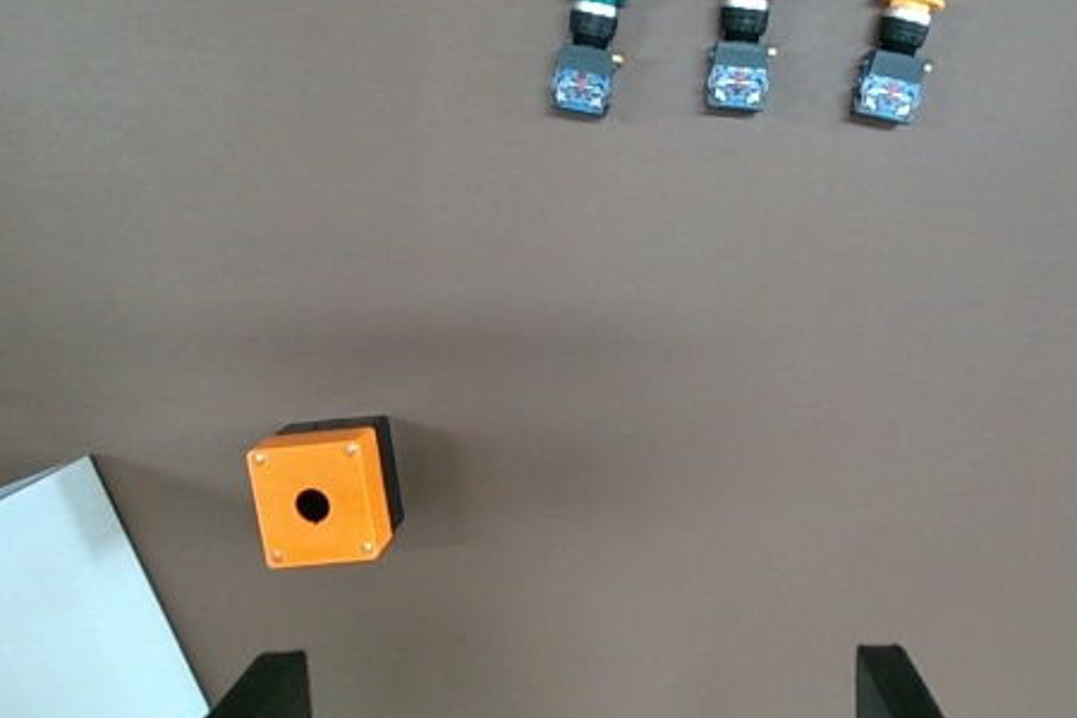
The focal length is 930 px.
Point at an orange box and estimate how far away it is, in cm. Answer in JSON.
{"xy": [321, 477], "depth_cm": 57.2}
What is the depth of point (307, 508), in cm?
58.1
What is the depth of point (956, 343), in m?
0.614
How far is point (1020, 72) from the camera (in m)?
0.584
